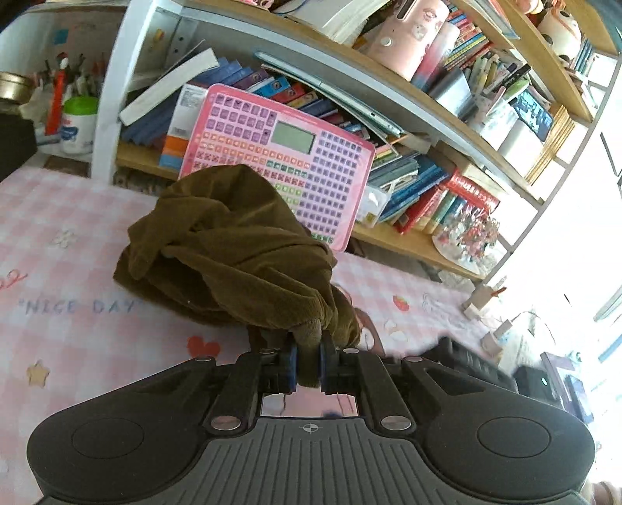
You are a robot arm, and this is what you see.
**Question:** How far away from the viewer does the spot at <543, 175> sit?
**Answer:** 547 millimetres

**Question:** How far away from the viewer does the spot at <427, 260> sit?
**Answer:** 620 millimetres

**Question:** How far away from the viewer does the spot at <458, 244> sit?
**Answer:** 651 millimetres

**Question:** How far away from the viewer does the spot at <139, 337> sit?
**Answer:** 234 millimetres

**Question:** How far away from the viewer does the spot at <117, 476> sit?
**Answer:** 35 millimetres

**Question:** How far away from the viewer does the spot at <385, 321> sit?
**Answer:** 430 millimetres

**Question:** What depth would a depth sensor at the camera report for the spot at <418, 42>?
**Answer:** 319 millimetres

